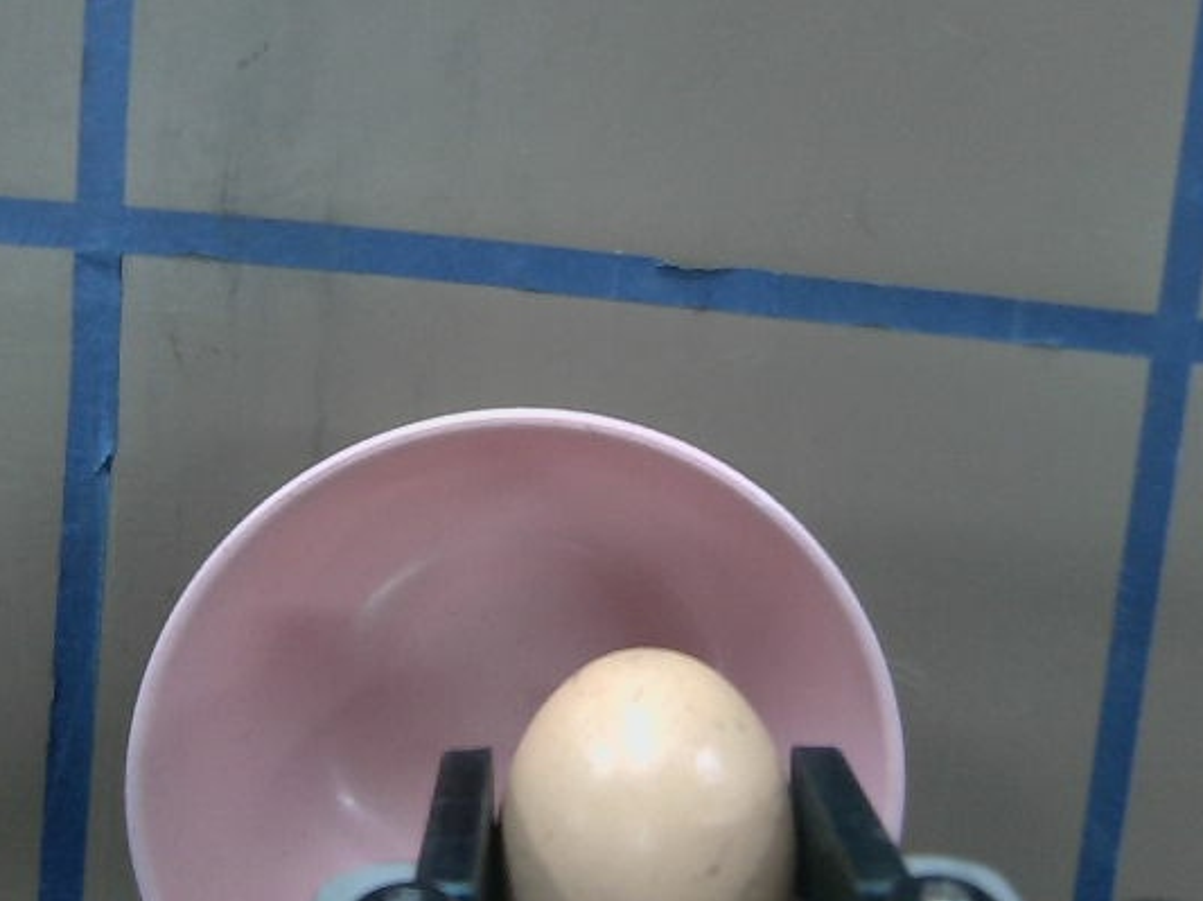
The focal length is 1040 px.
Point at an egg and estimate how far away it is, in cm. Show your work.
Pixel: (646, 827)
Endpoints: (502, 810), (791, 810)
Apparent span = 791 - 502 = 289 px
Real span ≈ 3.9 cm
Depth = focal length · real span / apparent span = 1040 · 3.9 / 289 = 14.0 cm
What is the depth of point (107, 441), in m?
0.228
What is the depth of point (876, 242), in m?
0.231
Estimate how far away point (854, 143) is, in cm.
23.0
